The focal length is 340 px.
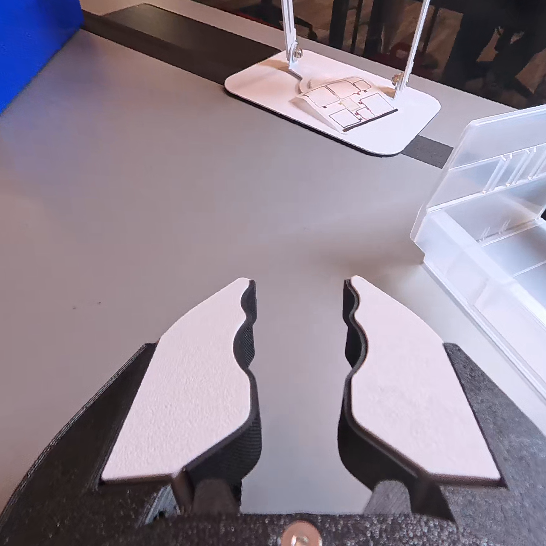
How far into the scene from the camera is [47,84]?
0.416 metres

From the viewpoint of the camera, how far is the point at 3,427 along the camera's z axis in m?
0.180

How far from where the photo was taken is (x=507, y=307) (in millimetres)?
178

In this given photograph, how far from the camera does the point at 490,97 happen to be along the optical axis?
1897 mm

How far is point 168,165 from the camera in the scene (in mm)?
329

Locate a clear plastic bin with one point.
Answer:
(534,248)

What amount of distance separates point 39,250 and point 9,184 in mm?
85

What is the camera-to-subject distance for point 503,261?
0.840 feet

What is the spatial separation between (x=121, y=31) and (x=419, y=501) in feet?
2.057

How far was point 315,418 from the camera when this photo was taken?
7.16 inches

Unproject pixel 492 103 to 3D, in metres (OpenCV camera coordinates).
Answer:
(0.284, -0.212, 0.436)

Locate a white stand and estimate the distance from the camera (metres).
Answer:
(388,124), 0.384 metres

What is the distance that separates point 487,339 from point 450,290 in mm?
42

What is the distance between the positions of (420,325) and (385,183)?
0.834ft

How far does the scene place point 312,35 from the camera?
2569 mm

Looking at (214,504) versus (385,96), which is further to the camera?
(385,96)

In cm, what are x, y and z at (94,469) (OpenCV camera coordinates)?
(-3.2, 3.7, 6.3)
